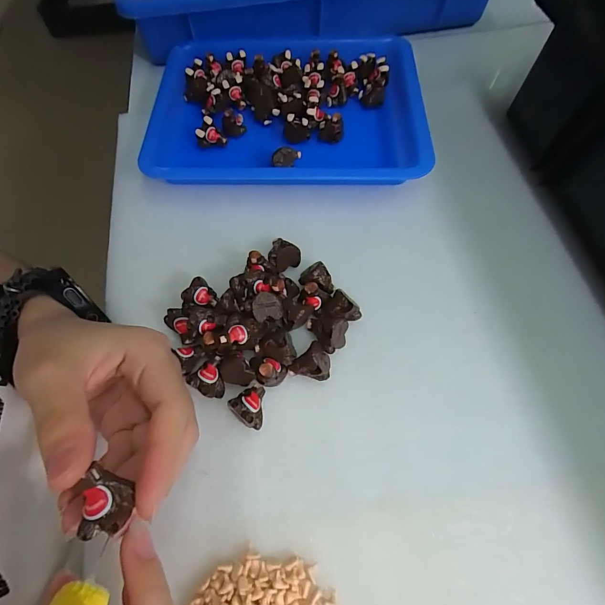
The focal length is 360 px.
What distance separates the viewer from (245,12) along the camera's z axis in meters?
0.310

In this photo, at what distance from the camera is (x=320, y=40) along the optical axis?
12.50 inches

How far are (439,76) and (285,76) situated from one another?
0.152m

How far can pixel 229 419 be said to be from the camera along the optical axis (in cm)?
20.9

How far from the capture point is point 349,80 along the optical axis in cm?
31.3

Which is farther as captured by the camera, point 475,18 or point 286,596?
point 475,18

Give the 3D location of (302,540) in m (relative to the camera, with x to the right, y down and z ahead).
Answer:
(-0.001, 0.127, 0.197)

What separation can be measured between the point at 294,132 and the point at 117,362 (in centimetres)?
22.9

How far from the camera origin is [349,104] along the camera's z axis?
316 mm

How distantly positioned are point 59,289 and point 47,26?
214.5 centimetres

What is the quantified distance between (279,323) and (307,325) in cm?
1.9

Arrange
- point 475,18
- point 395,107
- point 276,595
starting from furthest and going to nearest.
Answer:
point 475,18 > point 395,107 > point 276,595

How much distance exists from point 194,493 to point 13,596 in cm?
8.4

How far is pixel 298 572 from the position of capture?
179 millimetres

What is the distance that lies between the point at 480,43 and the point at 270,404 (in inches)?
16.36

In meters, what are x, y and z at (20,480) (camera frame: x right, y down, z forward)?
(-0.142, 0.089, 0.174)

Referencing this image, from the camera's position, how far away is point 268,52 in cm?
33.8

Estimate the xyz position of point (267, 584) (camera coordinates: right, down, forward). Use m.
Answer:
(-0.018, 0.135, 0.175)

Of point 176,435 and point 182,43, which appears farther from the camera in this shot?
point 182,43

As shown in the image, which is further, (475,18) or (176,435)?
(475,18)

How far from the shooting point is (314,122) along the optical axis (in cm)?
29.3

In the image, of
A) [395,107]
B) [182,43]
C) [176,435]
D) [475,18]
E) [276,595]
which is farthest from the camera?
[475,18]

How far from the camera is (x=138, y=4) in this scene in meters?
0.294
